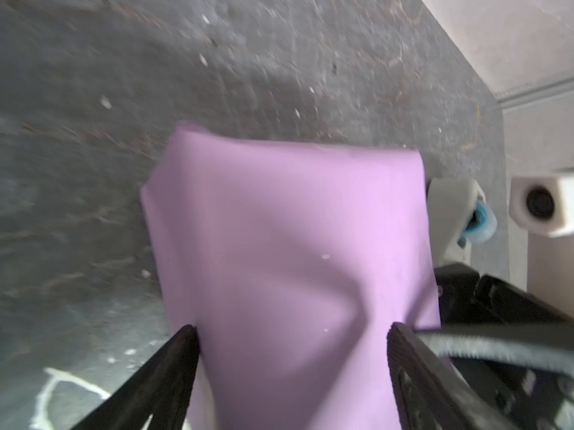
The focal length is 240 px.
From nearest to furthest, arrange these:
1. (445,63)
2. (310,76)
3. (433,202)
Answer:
1. (310,76)
2. (433,202)
3. (445,63)

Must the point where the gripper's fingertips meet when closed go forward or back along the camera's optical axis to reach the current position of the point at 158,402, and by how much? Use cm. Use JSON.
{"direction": "back", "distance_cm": 2.3}

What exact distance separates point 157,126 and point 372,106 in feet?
0.667

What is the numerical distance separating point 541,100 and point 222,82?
2.555ft

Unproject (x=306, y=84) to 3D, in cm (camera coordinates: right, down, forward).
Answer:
(1.6, -9.9, 19.0)

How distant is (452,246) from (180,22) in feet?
1.047

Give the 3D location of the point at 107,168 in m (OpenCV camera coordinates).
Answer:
(-0.085, -0.021, 0.116)

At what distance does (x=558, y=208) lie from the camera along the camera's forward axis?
0.417ft

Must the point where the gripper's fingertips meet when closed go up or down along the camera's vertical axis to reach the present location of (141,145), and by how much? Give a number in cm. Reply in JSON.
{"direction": "up", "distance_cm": 8.0}

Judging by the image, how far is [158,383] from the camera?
7.2 cm

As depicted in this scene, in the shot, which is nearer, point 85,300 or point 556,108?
point 85,300

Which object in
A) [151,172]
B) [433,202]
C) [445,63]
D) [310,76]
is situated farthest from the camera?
[445,63]

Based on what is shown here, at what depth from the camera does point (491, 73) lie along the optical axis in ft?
1.648

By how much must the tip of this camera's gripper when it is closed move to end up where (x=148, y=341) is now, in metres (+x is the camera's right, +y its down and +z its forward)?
(-0.071, 0.012, 0.029)

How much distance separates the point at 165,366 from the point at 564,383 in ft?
0.544

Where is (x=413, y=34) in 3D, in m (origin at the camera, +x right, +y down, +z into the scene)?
(0.166, -0.220, 0.299)

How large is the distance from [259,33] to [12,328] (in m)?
0.194

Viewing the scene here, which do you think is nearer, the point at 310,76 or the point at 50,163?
the point at 50,163

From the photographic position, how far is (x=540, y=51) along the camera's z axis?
434 millimetres

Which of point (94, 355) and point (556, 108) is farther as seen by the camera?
point (556, 108)

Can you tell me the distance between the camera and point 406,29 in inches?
11.34

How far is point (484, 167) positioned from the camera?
0.462 metres

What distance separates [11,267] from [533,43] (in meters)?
0.724

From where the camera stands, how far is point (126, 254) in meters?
0.120

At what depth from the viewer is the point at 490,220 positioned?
10.52 inches

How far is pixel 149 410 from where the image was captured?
0.226 ft

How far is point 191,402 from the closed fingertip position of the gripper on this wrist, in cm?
6.1
